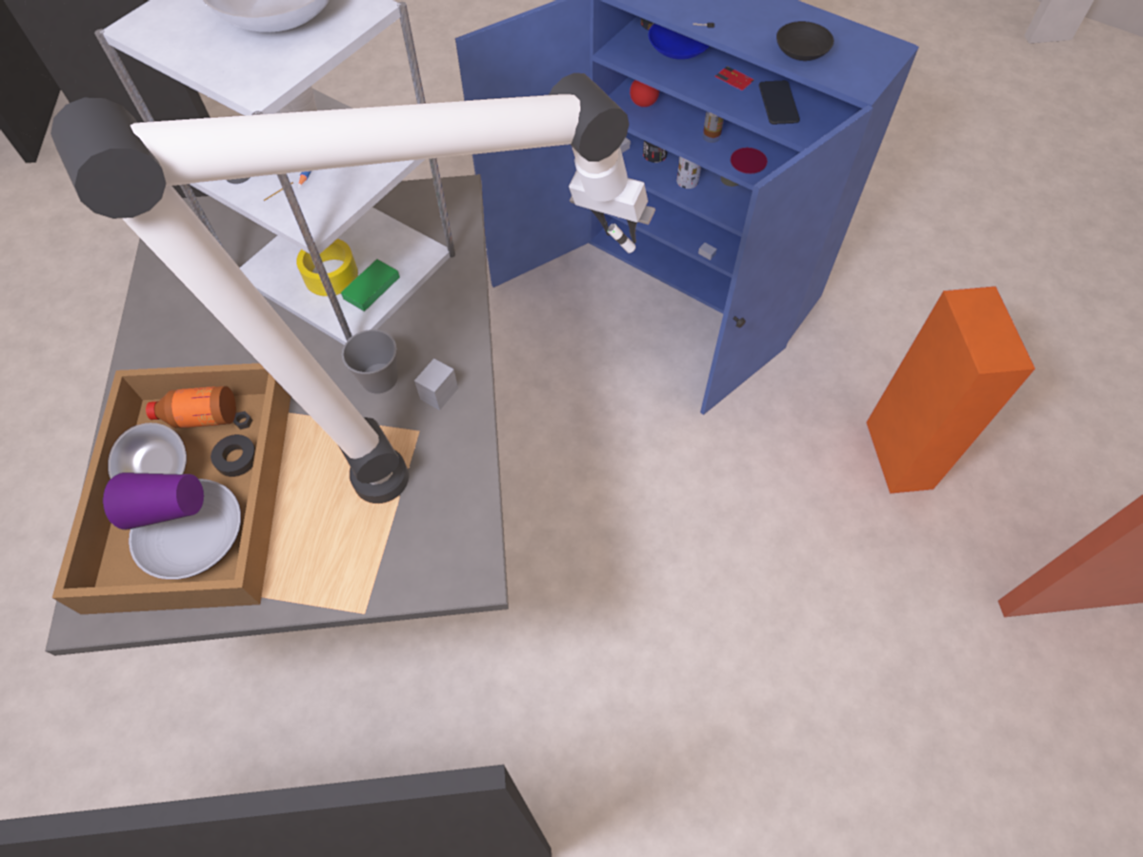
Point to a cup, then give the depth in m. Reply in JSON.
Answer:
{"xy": [371, 358], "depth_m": 1.378}

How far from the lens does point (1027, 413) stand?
7.731 feet

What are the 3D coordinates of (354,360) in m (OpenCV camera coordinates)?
(-0.362, -0.114, 1.349)

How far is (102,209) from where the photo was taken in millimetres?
661

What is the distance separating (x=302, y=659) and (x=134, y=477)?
1.013m

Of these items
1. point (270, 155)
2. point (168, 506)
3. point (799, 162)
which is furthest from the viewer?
point (799, 162)

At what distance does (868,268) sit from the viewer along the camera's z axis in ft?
8.680

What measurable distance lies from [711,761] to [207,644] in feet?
4.197

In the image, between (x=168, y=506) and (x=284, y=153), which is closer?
(x=284, y=153)

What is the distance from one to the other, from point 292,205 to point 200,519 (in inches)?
19.80

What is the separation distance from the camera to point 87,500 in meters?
1.186

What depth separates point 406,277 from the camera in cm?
147.5

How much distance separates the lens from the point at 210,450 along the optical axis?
130.9cm

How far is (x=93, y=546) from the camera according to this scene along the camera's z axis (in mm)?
1196

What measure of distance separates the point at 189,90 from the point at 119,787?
6.048ft

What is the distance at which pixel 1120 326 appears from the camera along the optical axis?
98.94 inches

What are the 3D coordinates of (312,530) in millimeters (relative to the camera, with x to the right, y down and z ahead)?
(-396, 157, 1238)
